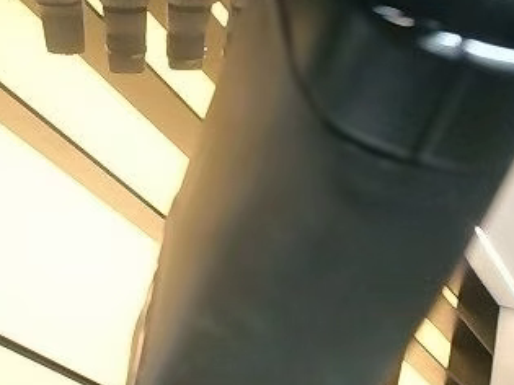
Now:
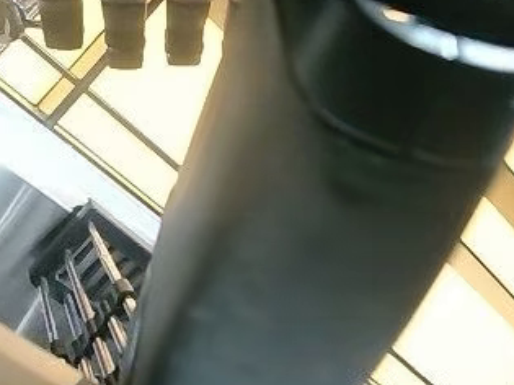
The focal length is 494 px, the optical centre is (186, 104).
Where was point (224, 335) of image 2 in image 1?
moved
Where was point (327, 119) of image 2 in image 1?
on the gripper
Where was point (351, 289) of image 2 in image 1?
on the gripper
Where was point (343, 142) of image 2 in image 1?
on the gripper
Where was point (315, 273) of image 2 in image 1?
on the gripper
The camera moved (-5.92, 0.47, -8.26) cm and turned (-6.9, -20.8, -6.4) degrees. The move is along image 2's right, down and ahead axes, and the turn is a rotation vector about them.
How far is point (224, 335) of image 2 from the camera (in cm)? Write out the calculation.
Match in image 1: it moved, so can't triangulate
Estimated depth ~ 7.7 cm
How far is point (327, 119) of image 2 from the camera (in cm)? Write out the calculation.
Match in image 1: it moves with the camera, so can't triangulate
Estimated depth ~ 5.4 cm
